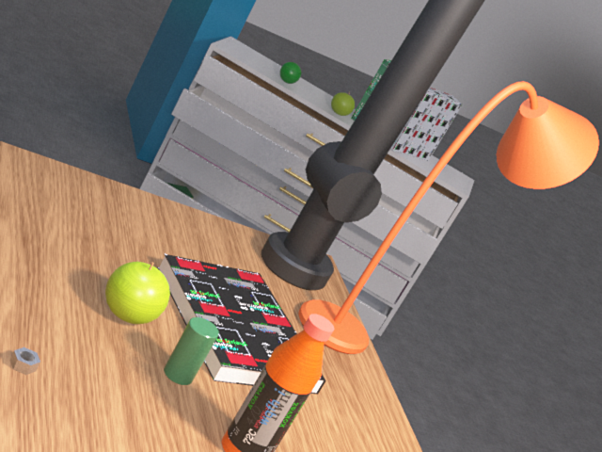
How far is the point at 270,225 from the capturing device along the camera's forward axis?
3.258 meters

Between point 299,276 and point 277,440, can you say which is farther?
point 299,276

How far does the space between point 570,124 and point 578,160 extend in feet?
0.169

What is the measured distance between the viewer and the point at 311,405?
130.6 cm

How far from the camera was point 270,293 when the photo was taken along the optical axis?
146.1 cm

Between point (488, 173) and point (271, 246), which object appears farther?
point (488, 173)

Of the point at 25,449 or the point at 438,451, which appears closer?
the point at 25,449

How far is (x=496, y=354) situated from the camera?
361.2 centimetres

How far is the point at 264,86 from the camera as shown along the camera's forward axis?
3.273 meters

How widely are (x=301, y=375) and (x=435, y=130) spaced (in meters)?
2.151

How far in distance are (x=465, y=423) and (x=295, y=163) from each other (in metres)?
0.920

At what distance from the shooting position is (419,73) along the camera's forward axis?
1.464 m

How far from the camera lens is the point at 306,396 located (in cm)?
110.5

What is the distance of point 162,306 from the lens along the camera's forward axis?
1246 millimetres

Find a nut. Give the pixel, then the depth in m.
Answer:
[24, 361], 1.078 m

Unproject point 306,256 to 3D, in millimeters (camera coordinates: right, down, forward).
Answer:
(8, 47, 1578)

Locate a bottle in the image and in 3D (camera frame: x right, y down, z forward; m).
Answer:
[279, 391], at (-0.022, 0.175, 1.091)

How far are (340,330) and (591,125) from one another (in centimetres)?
46.6

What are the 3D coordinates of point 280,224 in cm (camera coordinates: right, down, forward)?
(-6.3, -0.4, 321.2)
